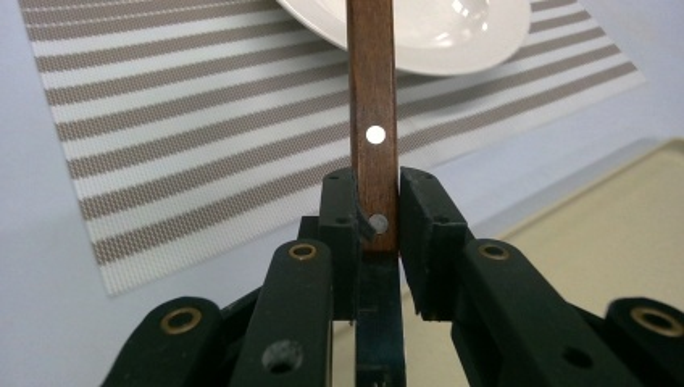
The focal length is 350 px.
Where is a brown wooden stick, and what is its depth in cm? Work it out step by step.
Location: (376, 79)
Edges: (352, 127), (395, 125)
Size in pixels = √((395 − 352)² + (127 − 125)²) = 43 px
Actual size ≈ 1.2 cm
Depth = focal length × actual size ÷ size in pixels = 350 × 1.2 ÷ 43 = 9.8 cm
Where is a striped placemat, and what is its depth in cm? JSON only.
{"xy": [196, 86], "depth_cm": 20.5}
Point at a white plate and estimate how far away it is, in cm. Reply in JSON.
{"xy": [457, 36], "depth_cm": 25.8}
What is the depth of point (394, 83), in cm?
10.3
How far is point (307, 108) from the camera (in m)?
0.22
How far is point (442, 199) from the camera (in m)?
0.08
